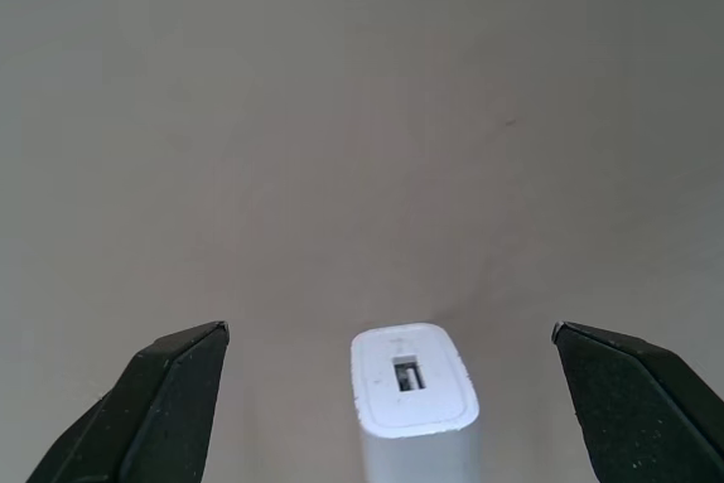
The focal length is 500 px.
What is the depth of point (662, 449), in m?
0.07
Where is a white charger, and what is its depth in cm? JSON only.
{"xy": [415, 396], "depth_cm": 9.5}
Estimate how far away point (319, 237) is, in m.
0.12
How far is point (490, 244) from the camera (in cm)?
11.9
